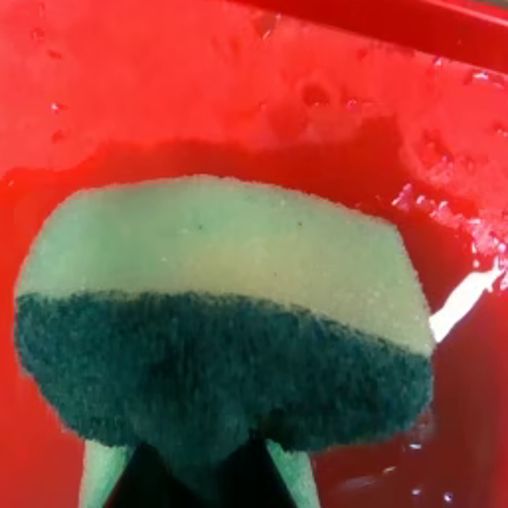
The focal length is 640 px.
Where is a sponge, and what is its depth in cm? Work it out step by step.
Position in the image: (224, 331)
Edges: (18, 355), (429, 365)
Size in pixels = √((429 - 18)² + (365 - 355)²) = 411 px
True size ≈ 5.6 cm
Depth = focal length × true size / size in pixels = 640 × 5.6 / 411 = 8.7 cm
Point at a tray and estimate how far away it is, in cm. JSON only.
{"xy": [56, 40], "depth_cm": 17.6}
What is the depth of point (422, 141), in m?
0.21
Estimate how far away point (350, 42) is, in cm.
20.1
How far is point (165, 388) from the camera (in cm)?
8.2
